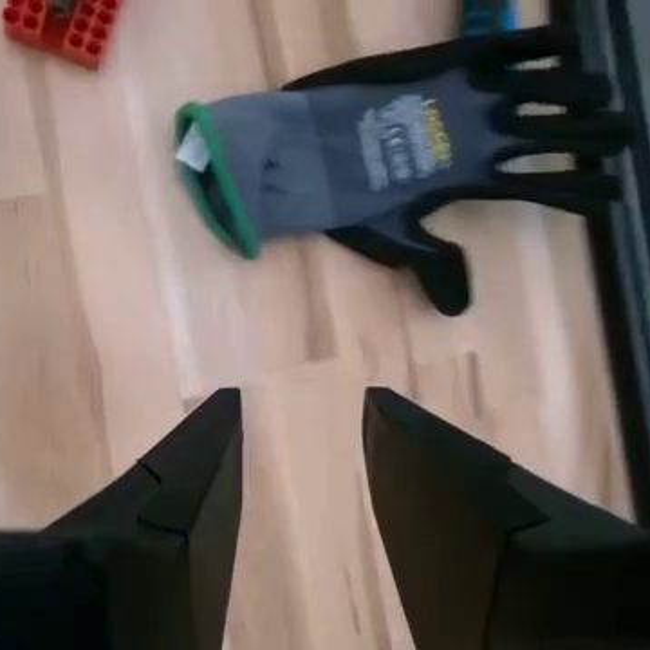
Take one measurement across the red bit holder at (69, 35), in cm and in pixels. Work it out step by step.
Actual span ≈ 4.6 cm
Edges: (8, 34), (111, 34)
Apparent span = 111 − 8 = 103 px
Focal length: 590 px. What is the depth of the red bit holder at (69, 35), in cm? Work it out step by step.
Depth = focal length × actual span ÷ apparent span = 590 × 4.6 ÷ 103 = 26.3 cm
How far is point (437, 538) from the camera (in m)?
0.074
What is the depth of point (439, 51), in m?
0.298
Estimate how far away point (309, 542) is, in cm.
30.8
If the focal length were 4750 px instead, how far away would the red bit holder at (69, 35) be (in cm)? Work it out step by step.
Depth = focal length × actual span ÷ apparent span = 4750 × 4.6 ÷ 103 = 212.1 cm
